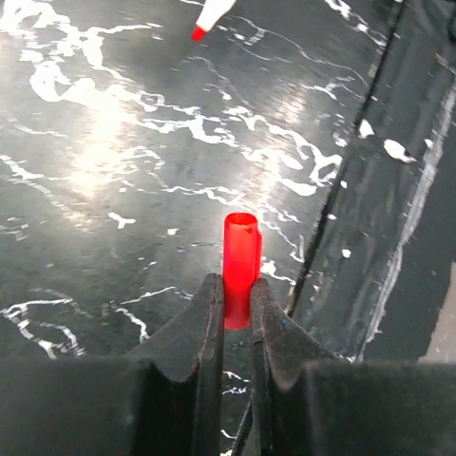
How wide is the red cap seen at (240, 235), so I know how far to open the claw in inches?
Around 0.5 inches, I'd say.

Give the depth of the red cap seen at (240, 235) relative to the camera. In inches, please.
Its depth is about 5.2 inches.

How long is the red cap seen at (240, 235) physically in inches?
It measures roughly 1.6 inches.

